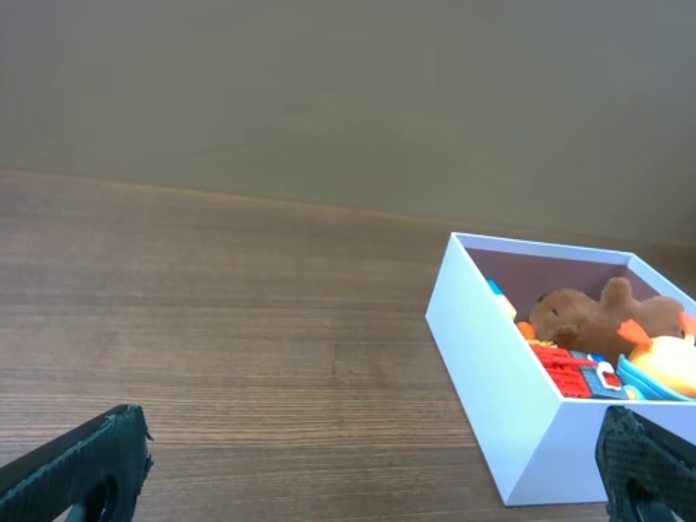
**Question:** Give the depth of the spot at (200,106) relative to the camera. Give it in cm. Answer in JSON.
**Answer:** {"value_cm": 55.4}

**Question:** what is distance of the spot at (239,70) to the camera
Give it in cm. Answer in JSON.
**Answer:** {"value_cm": 53.9}

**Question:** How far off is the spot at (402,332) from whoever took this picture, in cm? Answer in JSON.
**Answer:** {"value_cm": 41.6}

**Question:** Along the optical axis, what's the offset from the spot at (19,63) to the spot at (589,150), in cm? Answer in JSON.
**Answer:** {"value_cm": 12.4}

